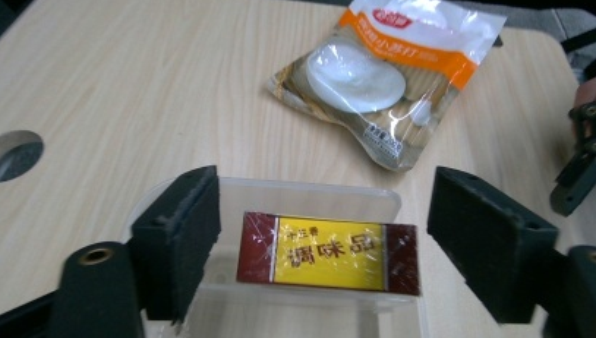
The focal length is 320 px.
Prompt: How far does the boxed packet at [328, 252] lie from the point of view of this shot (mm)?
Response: 105 mm

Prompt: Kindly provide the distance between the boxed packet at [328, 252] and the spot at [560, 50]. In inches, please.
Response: 16.5 in

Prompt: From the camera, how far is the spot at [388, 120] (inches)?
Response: 10.4 in

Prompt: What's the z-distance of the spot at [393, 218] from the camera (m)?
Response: 0.169 m

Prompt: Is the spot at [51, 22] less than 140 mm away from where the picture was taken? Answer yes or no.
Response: No

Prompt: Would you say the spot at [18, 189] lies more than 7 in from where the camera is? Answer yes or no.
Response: Yes

